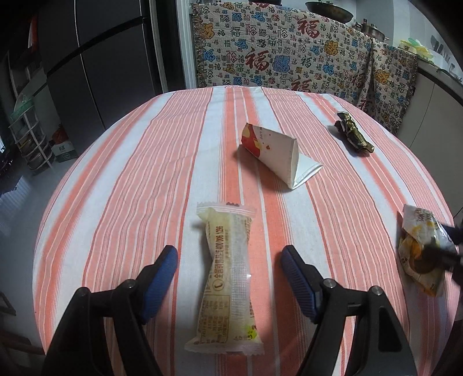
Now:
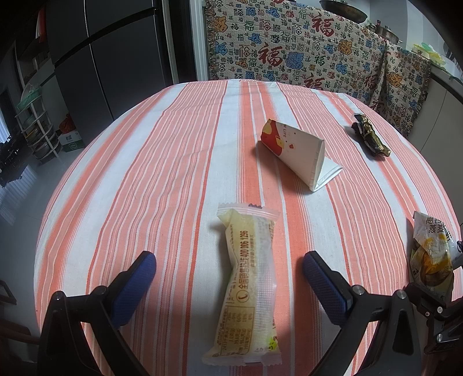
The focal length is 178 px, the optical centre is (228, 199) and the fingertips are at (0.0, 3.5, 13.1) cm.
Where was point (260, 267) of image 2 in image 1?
[234, 258]
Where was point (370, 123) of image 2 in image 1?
[353, 121]
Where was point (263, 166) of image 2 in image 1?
[243, 167]
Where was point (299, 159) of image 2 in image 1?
[276, 159]
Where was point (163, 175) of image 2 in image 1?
[151, 180]
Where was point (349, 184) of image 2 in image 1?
[329, 181]
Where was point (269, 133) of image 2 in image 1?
[248, 136]
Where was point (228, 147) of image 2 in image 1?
[211, 151]
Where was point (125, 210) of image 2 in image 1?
[116, 214]
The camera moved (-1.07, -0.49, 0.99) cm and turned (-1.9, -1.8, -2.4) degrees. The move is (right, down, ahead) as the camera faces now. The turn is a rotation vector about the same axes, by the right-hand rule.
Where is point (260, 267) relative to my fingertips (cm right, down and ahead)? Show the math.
Match in image 1: (234, 258)
Lens distortion: small
With the camera's turn undone = (234, 258) rotated by (1.9, 1.8, 2.4) degrees = (237, 252)
Shift in x = 237 - 260 = -23 px
Pixels from centre = 237 - 228 = 9 px
Depth = (focal length * move right - pixels from centre * move ahead) / shift = (178 * (-1.07) - 9 * 0.99) / (-23) = (-190.46 - 8.91) / (-23) = -199.37 / (-23) = 8.7 cm
Right of the camera ~ 1.6 cm
Down from the camera ~ 3.5 cm
Offset = (right, down, depth) - fingertips = (1.6, 3.5, 8.7) - (0.0, 3.5, 13.1) = (1.6, 0.0, -4.4) cm
Would the fingertips close on that exact spot? maybe
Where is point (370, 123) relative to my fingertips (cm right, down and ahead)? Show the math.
Match in image 1: (353, 121)
Lens distortion: too large to triangulate
Depth by eye ~ 18.4 cm
Right of the camera ~ 21.2 cm
Down from the camera ~ -11.3 cm
Offset = (right, down, depth) - fingertips = (21.2, -11.3, 18.4) - (0.0, 3.5, 13.1) = (21.2, -14.8, 5.3) cm
Would the fingertips close on that exact spot? no
